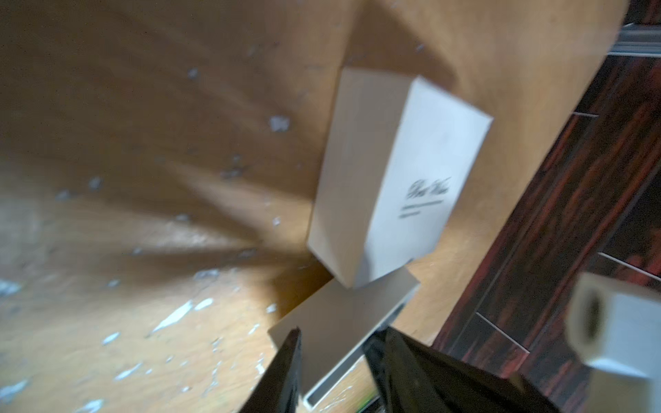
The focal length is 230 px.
Prompt: For the next grasp on the small white box at (407,135), shift left or shift right? Format: JSON
Response: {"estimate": "right"}

Prompt: After going 0.031 metres forward, am I still short of the small white box at (407,135)? Format: JSON
Response: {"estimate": false}

Prompt: Gripper-frame vertical error to the small white box at (407,135), in m? Format: JSON Positive means down.
Response: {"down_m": -0.073}

